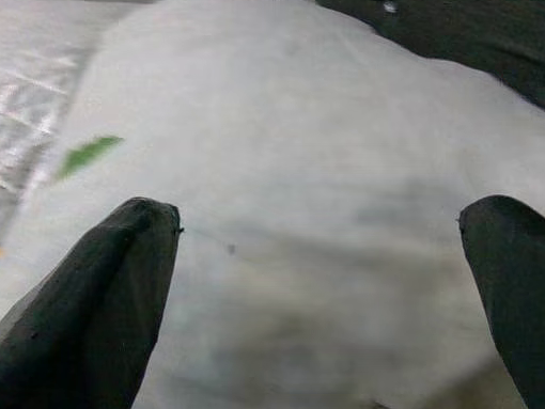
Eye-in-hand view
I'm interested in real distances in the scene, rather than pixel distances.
Quick check: how far is the point at (134, 219) from the point at (10, 277)?
Answer:
14.6 cm.
need distance the point at (344, 334) to the point at (450, 71)
Answer:
17.5 cm.
Find the depth of the point at (344, 334).
Answer:
18.1 cm.
Given the point at (281, 251) and the point at (450, 71), return the one farther from the camera.
Answer:
The point at (450, 71).
What's the camera depth reading for the point at (128, 137)?
Answer:
22.3 cm.
Which is closer: the point at (176, 179), the point at (134, 219)?
Answer:
The point at (134, 219).
distance from camera to the point at (10, 277)?
Answer:
19.5 cm.
